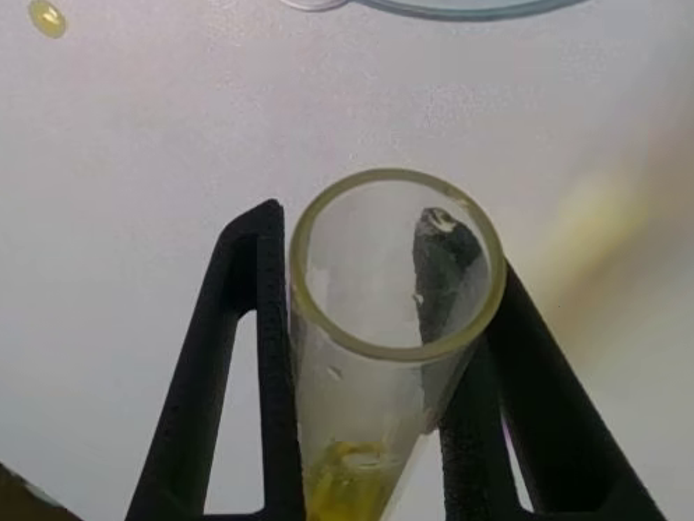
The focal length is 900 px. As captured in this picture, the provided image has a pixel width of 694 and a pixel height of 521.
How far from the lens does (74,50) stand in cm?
22.6

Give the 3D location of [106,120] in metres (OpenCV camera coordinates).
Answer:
(-0.065, -0.038, 0.240)

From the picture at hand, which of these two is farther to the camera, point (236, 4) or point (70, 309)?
point (70, 309)

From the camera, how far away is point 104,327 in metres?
0.314

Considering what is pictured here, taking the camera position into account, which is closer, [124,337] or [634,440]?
[634,440]

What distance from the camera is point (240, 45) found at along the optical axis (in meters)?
0.204

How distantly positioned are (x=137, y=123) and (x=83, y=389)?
0.155 metres

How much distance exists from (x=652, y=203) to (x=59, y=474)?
32.9cm

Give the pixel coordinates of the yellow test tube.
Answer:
(373, 370)

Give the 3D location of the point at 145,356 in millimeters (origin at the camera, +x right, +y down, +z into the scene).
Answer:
(-72, 34, 316)

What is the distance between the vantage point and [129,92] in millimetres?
229

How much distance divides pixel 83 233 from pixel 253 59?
10.4 centimetres

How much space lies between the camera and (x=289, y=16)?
19.4 centimetres

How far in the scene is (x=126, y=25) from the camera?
214 mm

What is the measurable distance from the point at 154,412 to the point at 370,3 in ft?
0.792

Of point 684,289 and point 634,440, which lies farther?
point 634,440

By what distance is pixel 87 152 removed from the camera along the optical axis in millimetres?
252

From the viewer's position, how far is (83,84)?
0.234 meters
